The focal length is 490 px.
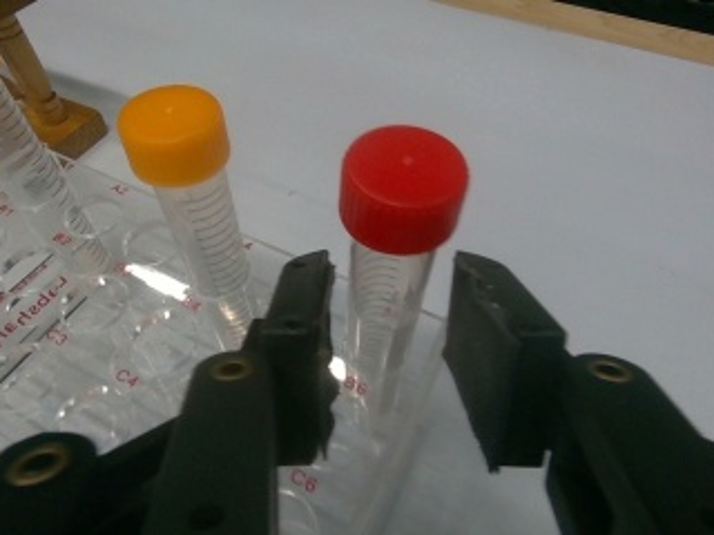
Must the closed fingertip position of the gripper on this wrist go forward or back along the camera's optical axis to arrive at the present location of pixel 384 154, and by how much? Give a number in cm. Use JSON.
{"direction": "back", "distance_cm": 3.3}

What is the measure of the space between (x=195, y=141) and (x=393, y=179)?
0.042 m

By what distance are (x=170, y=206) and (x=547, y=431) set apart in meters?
0.085

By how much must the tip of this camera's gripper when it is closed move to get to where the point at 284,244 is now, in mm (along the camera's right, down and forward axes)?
(-40, -18, 120)

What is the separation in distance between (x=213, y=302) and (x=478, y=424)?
0.253ft

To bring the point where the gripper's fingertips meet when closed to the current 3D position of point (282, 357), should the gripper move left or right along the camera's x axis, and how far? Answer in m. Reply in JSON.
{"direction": "left", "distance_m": 0.017}

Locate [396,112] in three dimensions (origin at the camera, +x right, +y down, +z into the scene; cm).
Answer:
(2.4, -9.6, 30.0)

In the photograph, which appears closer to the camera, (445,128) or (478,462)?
(478,462)

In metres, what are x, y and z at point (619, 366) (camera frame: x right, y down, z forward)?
(0.038, 0.014, 0.071)

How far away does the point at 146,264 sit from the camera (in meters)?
0.138

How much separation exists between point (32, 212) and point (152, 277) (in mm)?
48

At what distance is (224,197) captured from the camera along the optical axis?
0.110 metres

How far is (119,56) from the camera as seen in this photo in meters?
0.330

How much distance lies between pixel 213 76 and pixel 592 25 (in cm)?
32.2

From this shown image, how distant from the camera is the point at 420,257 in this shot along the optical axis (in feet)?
0.274

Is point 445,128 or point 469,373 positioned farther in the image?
point 445,128

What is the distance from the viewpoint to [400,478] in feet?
0.549

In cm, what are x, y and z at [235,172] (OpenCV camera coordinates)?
(-6.6, -5.2, 26.2)

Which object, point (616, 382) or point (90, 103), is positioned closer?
point (616, 382)

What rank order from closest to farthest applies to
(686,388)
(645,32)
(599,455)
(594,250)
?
(599,455)
(686,388)
(594,250)
(645,32)

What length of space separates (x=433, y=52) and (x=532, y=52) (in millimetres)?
71

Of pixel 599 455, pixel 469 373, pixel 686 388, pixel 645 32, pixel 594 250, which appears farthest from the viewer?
pixel 645 32

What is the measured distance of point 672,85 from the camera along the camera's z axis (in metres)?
0.328

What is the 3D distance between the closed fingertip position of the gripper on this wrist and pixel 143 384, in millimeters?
61

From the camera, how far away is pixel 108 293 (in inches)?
5.19

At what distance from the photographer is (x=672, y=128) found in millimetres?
299

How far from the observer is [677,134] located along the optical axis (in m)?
0.295
